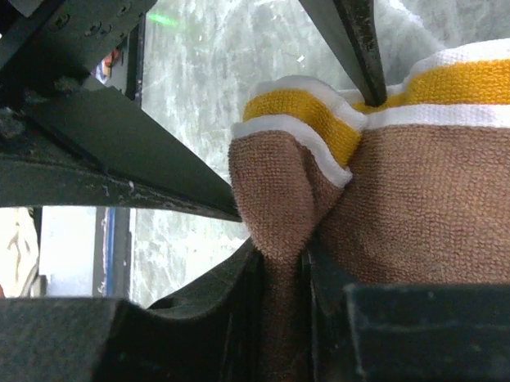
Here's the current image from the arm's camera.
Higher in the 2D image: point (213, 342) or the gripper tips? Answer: the gripper tips
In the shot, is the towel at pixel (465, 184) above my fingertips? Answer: yes
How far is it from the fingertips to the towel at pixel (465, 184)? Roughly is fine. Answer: ~0.07 m
